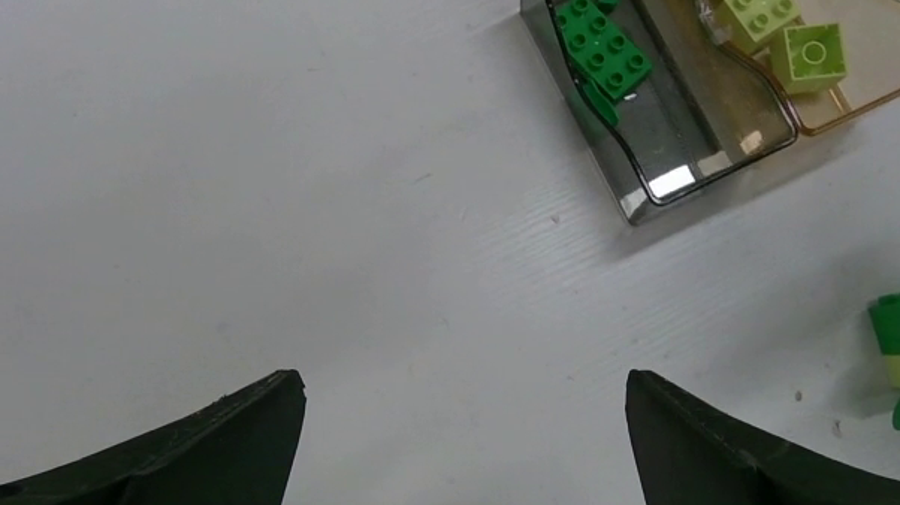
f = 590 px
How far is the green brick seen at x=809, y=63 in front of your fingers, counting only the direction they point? About 233 millimetres
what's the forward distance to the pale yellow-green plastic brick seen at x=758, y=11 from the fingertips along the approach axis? About 260 millimetres
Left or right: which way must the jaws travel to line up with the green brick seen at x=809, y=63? Right
